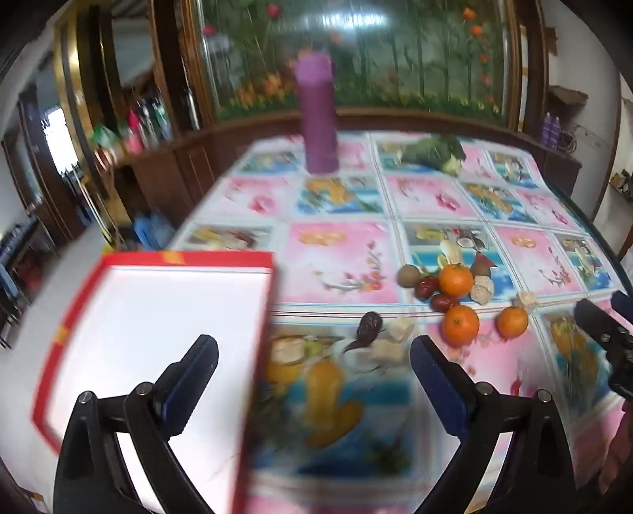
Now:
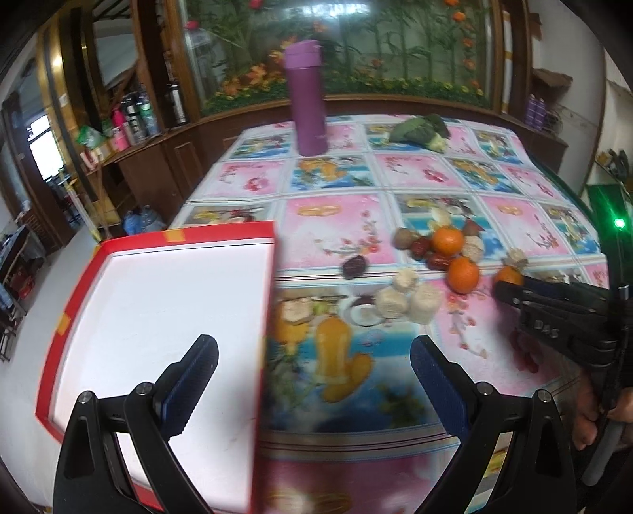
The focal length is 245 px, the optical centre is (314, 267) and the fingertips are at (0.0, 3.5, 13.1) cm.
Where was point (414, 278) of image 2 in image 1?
[414, 323]
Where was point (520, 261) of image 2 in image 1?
[530, 304]
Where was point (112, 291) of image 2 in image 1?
[110, 306]
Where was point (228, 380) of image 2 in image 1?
[217, 409]
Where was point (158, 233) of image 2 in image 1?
[157, 253]
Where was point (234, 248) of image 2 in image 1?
[230, 276]
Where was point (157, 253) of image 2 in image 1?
[156, 272]
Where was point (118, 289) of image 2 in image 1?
[116, 305]
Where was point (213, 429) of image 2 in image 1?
[197, 459]
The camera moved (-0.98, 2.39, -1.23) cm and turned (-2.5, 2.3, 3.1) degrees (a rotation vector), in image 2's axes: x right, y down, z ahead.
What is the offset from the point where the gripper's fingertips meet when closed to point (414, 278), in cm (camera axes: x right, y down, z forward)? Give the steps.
Same point in image 1: (414, 323)
Lens distortion: too large to triangulate
Depth ~ 19.8 cm
Right of the camera ~ 8.6 cm
Down from the camera ~ 0.9 cm
Offset = (right, down, depth) - fingertips = (8.6, 0.9, 19.8) - (0.0, 3.5, 13.1) = (8.6, -2.6, 6.7) cm
Would the fingertips close on that exact spot? no
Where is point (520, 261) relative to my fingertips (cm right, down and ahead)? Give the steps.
Same point in image 1: (530, 304)
Lens distortion: too large to triangulate
Depth ~ 18.9 cm
Right of the camera ~ 21.7 cm
Down from the camera ~ -0.6 cm
Offset = (right, down, depth) - fingertips = (21.7, -0.6, 18.9) - (0.0, 3.5, 13.1) = (21.7, -4.1, 5.8) cm
Would the fingertips close on that exact spot? no
